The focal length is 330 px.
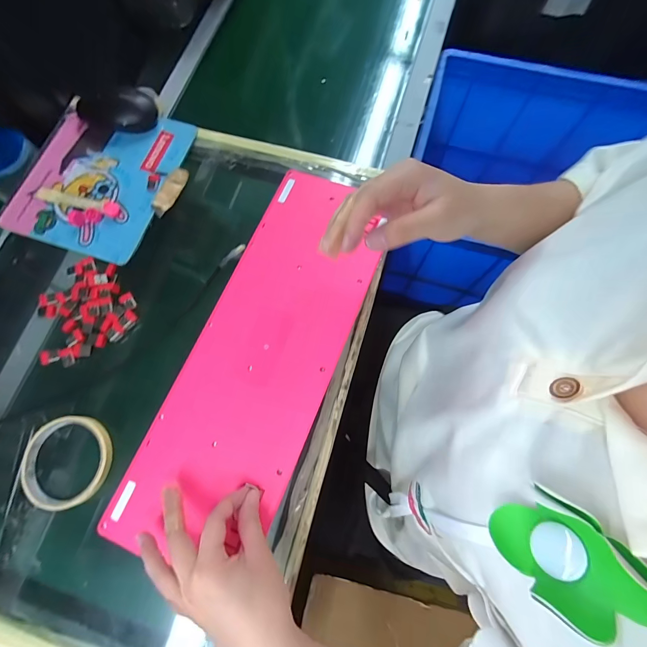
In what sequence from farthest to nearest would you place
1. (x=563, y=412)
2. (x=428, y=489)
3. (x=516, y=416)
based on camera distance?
(x=428, y=489), (x=516, y=416), (x=563, y=412)

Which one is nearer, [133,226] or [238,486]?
[238,486]

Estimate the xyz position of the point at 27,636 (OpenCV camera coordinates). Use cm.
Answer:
(-27.5, 29.0, 30.7)

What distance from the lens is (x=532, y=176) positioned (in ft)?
2.803

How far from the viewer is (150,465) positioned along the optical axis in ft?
1.038

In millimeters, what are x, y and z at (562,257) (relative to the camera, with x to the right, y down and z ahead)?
(169, -47, 234)

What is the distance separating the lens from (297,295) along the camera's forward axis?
0.358 metres

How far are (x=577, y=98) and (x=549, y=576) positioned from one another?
88.9cm

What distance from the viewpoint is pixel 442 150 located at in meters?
0.873

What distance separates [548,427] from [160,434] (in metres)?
0.324

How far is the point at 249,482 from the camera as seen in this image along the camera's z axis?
30.3 cm

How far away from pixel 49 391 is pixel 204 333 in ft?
0.612

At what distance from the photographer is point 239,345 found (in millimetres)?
346

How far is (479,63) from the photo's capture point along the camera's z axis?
26.66 inches

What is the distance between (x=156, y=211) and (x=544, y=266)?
0.428 metres

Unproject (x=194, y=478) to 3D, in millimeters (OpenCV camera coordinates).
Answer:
(-120, 145, 310)

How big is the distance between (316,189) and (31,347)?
482 mm

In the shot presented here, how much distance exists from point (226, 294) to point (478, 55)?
2.355 feet

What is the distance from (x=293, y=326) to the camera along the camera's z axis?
34.8cm

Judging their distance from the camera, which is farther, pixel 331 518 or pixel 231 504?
pixel 331 518

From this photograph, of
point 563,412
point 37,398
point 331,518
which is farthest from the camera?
point 331,518

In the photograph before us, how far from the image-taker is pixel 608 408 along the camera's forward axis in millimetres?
164

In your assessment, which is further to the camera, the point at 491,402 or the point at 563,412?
the point at 491,402
